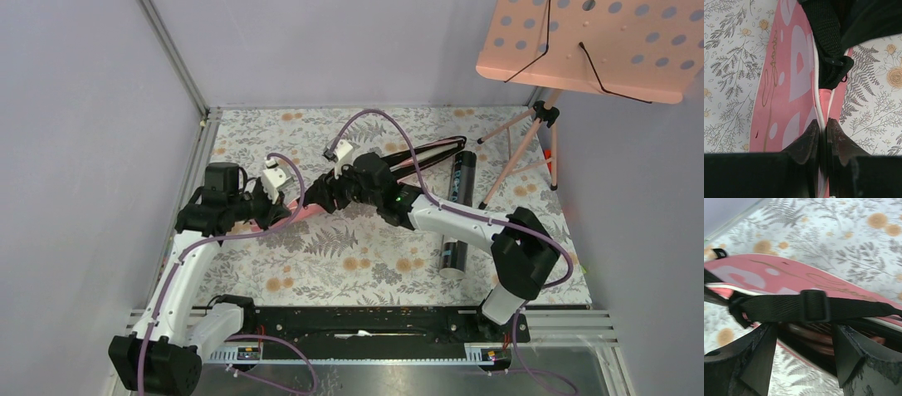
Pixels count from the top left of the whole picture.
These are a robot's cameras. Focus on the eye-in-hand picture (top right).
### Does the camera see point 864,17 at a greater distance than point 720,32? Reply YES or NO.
NO

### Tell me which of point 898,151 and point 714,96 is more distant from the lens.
point 714,96

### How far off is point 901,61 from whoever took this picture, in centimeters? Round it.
32

